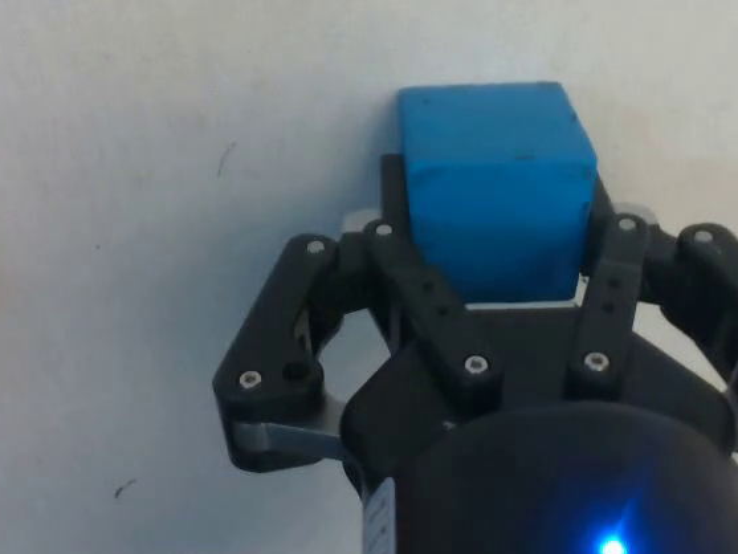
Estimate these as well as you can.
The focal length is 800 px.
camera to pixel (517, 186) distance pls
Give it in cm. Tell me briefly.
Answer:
Its depth is about 20.1 cm.
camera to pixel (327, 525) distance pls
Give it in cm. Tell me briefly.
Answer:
Its depth is about 38.3 cm.
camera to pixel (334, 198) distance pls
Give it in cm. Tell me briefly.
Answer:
Its depth is about 27.3 cm.
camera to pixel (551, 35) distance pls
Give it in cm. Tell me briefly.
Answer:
Its depth is about 24.3 cm.
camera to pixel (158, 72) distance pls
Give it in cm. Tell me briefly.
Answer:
Its depth is about 24.4 cm.
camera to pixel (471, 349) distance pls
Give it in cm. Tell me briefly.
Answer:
Its depth is about 14.2 cm.
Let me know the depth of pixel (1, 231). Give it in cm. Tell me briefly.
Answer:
About 27.4 cm from the camera.
